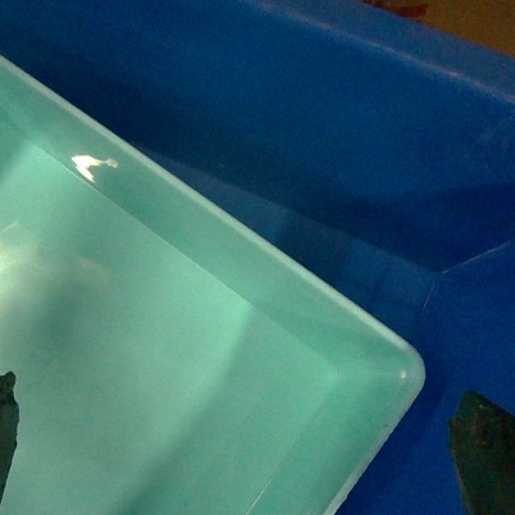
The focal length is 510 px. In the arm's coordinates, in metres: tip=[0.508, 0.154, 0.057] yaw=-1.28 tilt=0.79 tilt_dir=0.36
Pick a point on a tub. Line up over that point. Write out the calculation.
Tub: at (89, 351)
Where the gripper would land: (224, 412)
Gap right in the picture ≈ -0.083 m
Gap up in the picture ≈ 0.036 m
Picture right, in the arm's axes = (cos(yaw), sin(yaw)) = (cos(-1.28), sin(-1.28)) = (0.287, -0.958)
Picture up, in the arm's axes = (-sin(yaw), cos(yaw)) = (0.958, 0.287)
Move = gap right · picture right + gap up · picture up = -0.083 · (0.287, -0.958) + 0.036 · (0.958, 0.287) = (0.011, 0.090) m
Goal = tip + move = (0.508, 0.154) + (0.011, 0.090) = (0.519, 0.244) m
Length of the move = √(0.011² + 0.090²) = 0.091 m
Lined up before the move (within 0.02 m)? 0.091 ≥ 0.02, so no
